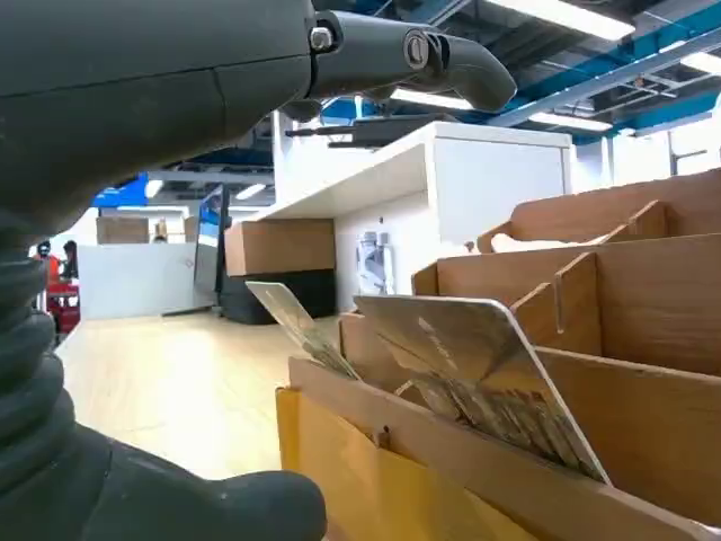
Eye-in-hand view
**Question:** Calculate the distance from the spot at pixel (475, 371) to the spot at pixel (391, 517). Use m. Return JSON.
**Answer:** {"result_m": 0.077}

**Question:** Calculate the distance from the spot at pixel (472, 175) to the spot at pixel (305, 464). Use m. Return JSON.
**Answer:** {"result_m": 0.362}

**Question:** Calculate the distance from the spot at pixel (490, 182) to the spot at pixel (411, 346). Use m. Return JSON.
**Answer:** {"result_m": 0.428}

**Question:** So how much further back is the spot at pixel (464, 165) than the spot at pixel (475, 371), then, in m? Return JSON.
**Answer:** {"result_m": 0.397}

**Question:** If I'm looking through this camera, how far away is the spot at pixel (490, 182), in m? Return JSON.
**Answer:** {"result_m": 0.504}

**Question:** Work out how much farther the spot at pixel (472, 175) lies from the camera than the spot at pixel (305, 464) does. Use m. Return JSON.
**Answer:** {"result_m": 0.280}

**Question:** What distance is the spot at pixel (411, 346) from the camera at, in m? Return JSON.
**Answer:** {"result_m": 0.111}

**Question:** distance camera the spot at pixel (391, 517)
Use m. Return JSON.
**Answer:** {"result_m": 0.145}

